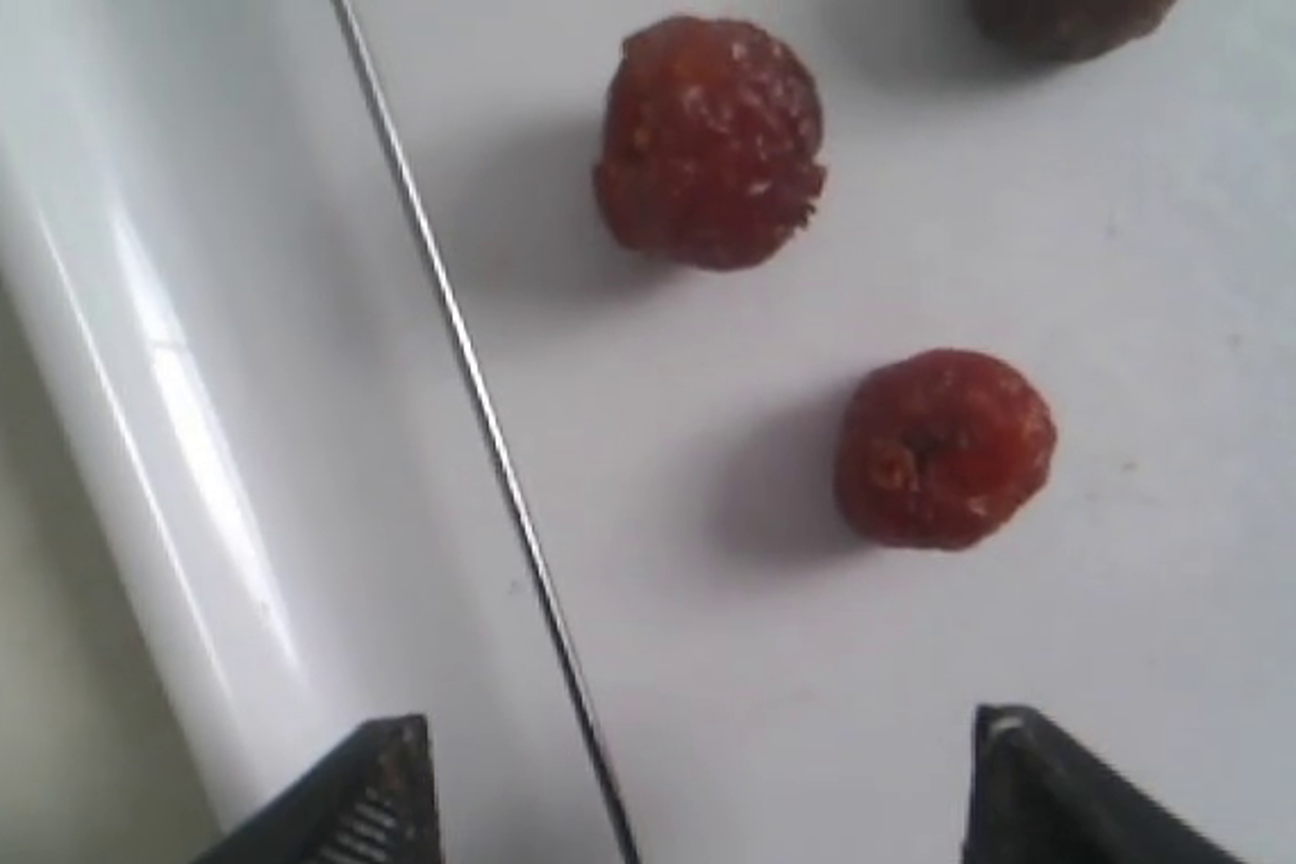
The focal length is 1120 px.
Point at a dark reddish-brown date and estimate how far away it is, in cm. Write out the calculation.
Location: (949, 437)
Edge pixels: (839, 444), (1052, 455)
Apparent size = sqrt((1052 - 839)^2 + (455 - 444)^2) = 213 px
Real size ≈ 2.5 cm
Depth = focal length * real size / apparent size = 1120 * 2.5 / 213 = 13.1 cm
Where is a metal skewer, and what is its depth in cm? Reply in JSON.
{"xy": [399, 160], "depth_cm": 14.0}
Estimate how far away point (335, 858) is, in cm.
9.0
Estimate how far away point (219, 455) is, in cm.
13.9
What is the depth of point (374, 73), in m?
0.139
